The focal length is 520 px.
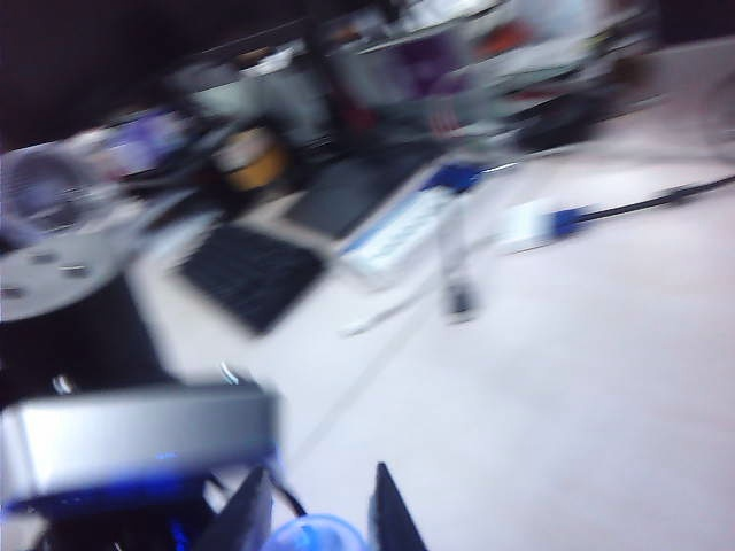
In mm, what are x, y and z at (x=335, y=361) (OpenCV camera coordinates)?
(-40, 91, 546)

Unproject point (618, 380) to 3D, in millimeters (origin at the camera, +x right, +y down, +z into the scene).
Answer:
(172, 75, 369)

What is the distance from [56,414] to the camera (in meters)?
0.122

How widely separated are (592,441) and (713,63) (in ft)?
1.152

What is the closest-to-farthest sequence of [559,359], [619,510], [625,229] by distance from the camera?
[619,510] < [559,359] < [625,229]

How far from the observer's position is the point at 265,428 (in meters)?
0.144

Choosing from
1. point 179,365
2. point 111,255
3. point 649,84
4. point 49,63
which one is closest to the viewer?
point 111,255

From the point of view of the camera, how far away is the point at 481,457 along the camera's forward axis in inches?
14.92

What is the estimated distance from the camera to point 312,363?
0.563 meters

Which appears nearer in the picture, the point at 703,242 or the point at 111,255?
the point at 111,255

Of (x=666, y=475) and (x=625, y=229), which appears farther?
(x=625, y=229)

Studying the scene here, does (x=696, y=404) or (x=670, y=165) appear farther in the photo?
(x=670, y=165)

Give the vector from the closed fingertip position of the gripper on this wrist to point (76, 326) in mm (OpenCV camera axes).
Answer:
(-104, -17, 104)

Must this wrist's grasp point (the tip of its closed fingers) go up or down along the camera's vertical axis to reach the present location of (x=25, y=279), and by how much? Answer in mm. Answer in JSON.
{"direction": "up", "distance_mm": 35}

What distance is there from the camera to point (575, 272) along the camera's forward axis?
1.521 ft

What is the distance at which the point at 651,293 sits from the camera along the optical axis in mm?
408

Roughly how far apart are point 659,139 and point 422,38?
0.317 metres

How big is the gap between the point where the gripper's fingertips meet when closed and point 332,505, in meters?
0.352

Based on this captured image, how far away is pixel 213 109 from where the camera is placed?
3.863 feet

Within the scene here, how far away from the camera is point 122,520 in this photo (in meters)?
0.183

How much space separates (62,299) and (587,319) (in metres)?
0.366

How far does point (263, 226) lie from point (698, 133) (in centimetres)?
67.4

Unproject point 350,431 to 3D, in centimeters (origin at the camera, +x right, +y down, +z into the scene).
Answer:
(-2.1, 13.9, 46.2)

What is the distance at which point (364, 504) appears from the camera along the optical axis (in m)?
0.400

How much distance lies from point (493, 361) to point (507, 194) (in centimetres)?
24.5

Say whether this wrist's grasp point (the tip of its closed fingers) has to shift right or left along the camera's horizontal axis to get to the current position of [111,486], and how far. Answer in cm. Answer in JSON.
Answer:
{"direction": "left", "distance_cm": 5.7}

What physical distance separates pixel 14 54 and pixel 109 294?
1.161 meters
